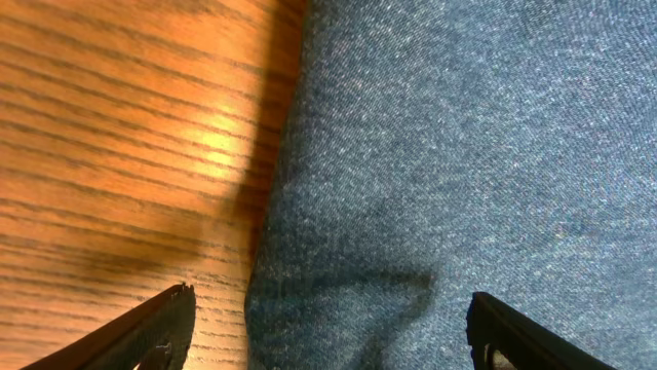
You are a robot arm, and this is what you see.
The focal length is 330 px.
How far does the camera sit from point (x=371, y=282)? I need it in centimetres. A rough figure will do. 10 cm
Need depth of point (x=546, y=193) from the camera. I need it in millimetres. 120 mm
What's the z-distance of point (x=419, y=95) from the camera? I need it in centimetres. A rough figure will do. 9 cm
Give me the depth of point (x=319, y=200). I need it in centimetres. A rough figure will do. 9 cm
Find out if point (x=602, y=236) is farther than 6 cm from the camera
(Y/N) Y
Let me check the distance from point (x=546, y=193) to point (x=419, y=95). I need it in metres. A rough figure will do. 0.07 m
